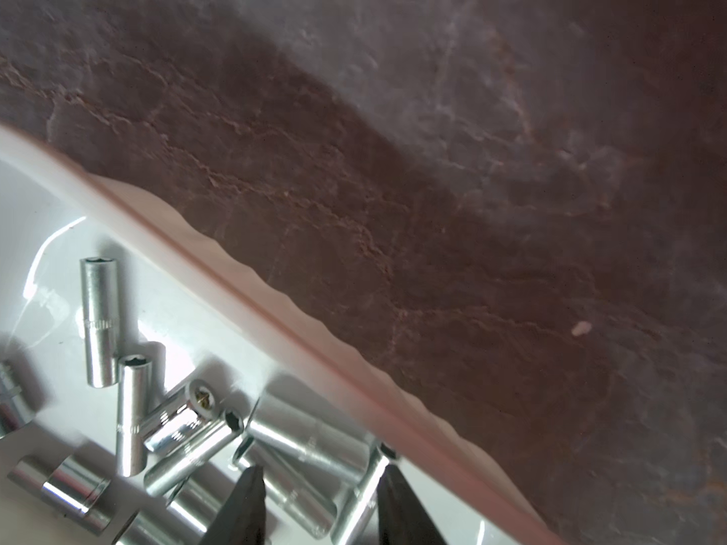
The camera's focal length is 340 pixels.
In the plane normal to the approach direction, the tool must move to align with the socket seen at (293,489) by 1.0 cm to the left and 4.1 cm down.
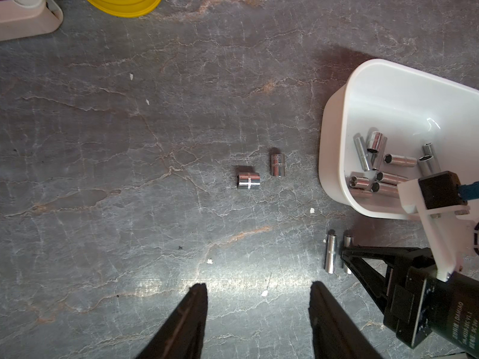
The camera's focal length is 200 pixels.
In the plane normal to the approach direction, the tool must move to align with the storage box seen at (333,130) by 8.8 cm to the right and 2.9 cm up.
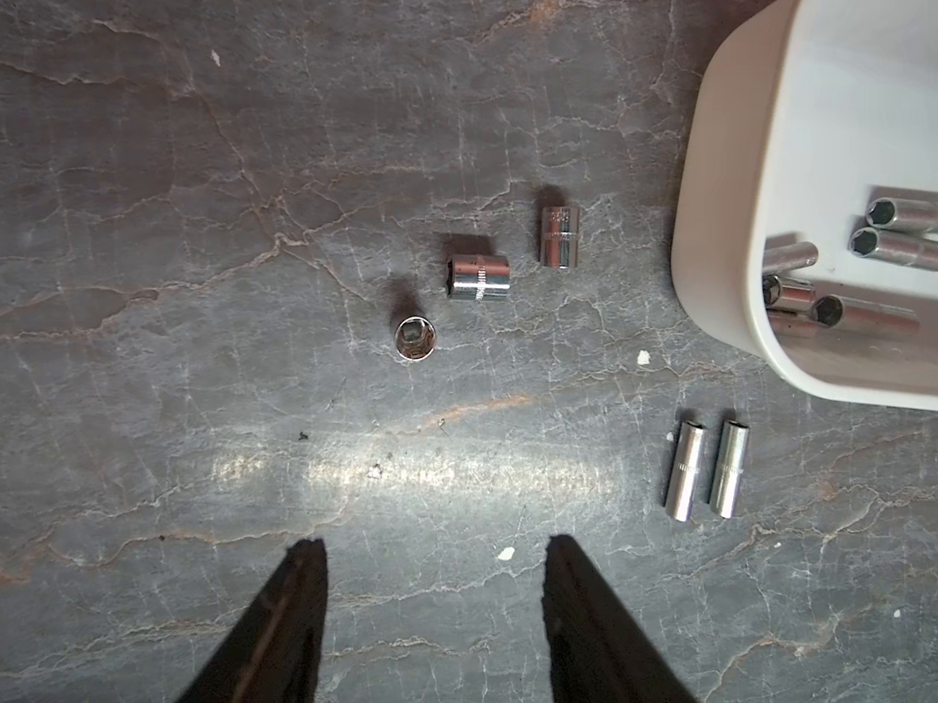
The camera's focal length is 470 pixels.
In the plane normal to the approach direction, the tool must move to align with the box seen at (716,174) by 11.7 cm to the right and 4.3 cm up.
